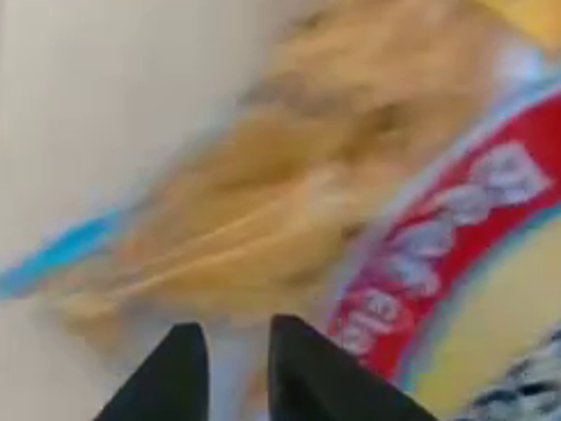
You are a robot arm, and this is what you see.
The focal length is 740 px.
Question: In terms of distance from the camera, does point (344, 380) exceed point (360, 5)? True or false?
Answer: false

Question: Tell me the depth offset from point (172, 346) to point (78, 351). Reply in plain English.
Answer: About 6.2 cm further away.

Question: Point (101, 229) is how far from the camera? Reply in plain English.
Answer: 15.7 cm, roughly.

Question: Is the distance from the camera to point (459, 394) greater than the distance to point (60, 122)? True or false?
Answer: false

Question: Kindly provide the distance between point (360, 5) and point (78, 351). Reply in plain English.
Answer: ~9.1 cm

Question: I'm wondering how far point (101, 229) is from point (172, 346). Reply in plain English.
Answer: It's about 6.8 cm.

